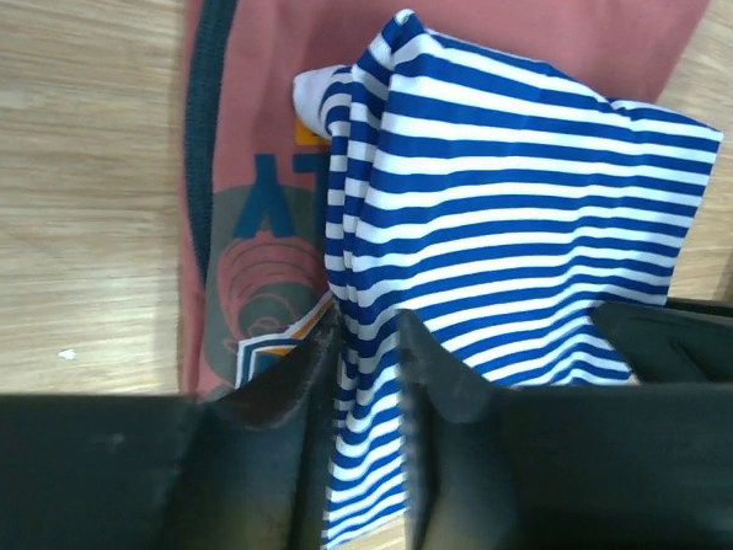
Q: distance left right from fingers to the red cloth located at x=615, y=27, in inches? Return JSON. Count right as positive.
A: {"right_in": 4.1}
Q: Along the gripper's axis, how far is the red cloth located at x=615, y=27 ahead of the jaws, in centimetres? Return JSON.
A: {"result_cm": 12.2}
